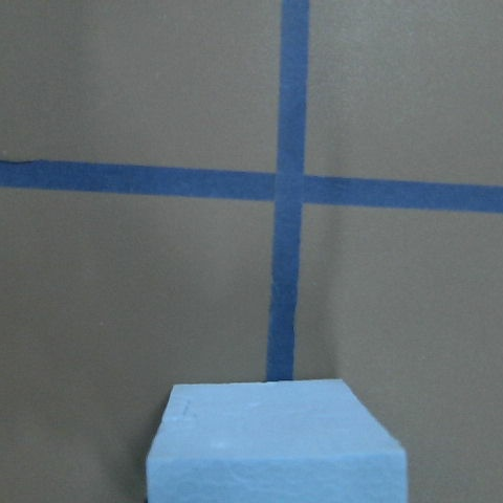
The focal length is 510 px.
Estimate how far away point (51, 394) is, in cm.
17.7
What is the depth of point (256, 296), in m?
0.18
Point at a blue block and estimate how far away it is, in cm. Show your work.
Location: (286, 440)
Edge pixels: (154, 441), (395, 441)
Apparent size = 395 - 154 = 241 px
True size ≈ 6.1 cm
Distance = focal length · true size / apparent size = 510 · 6.1 / 241 = 12.9 cm
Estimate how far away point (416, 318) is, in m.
0.19
